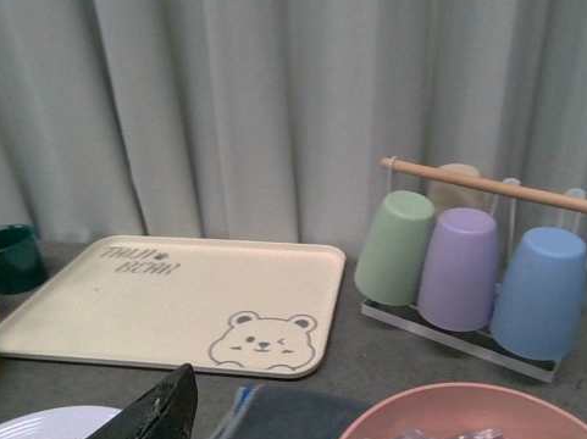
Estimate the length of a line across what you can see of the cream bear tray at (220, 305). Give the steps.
True size ~ 39.0 cm
Edge pixels: (31, 296), (332, 313)
Apparent size = sqrt((332 - 31)**2 + (313 - 296)**2) = 301 px
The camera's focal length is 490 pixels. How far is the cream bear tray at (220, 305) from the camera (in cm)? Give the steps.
Depth = focal length * true size / apparent size = 490 * 39.0 / 301 = 63.5 cm
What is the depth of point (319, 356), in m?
0.52
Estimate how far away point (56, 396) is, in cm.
48.6
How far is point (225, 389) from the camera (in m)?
0.49
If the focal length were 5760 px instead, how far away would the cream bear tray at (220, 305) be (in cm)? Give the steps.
Depth = focal length * true size / apparent size = 5760 * 39.0 / 301 = 746.3 cm
